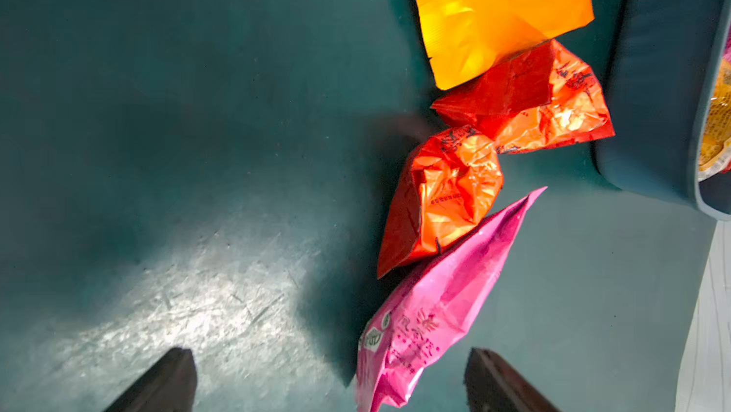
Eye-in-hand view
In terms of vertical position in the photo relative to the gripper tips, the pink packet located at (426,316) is further up.
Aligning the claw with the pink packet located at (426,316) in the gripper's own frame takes 0.042 metres right and 0.030 metres down.
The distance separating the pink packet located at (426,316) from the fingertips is 0.070 metres.
